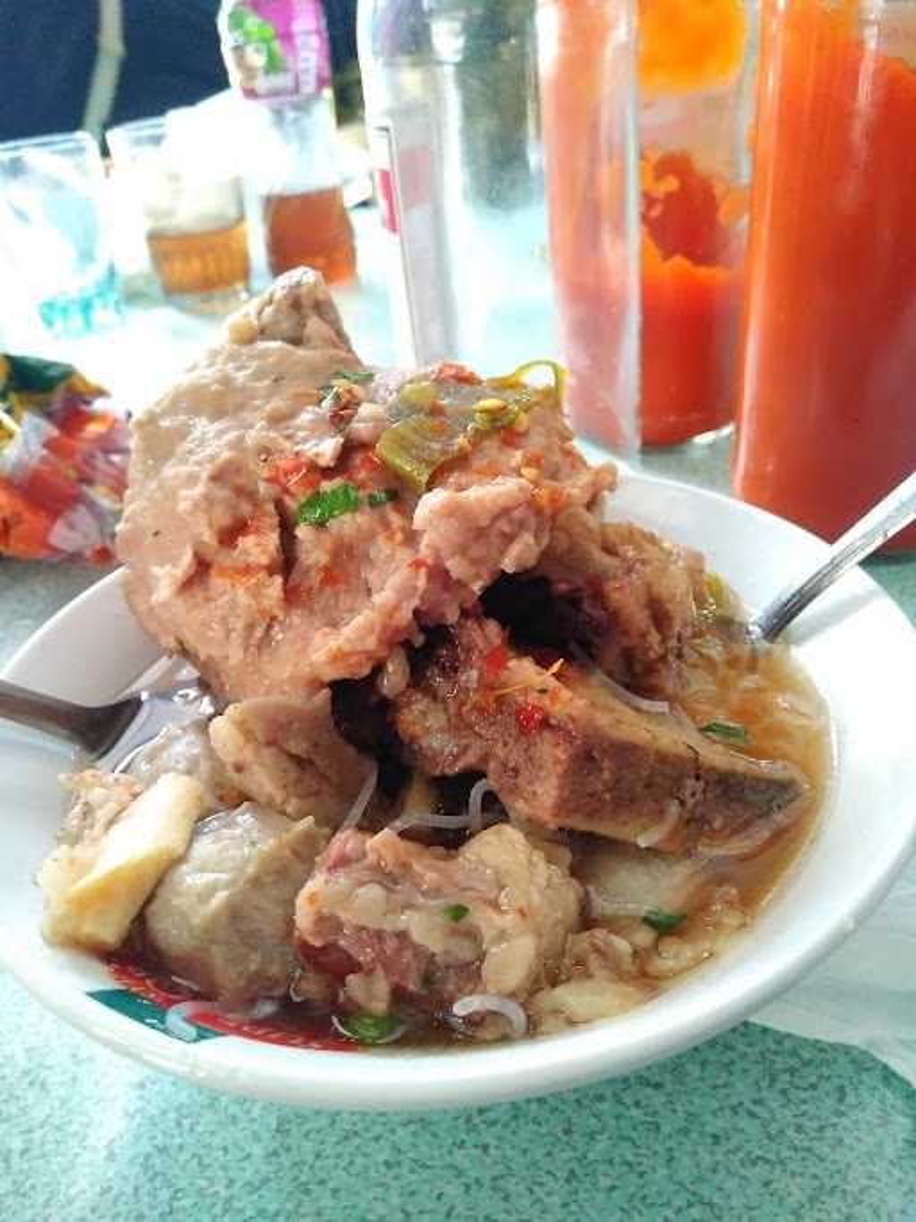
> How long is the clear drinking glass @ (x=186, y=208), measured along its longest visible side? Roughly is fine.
11 cm
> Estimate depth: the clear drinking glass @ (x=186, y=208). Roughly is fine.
87 cm
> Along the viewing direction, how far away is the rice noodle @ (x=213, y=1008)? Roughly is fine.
39 cm
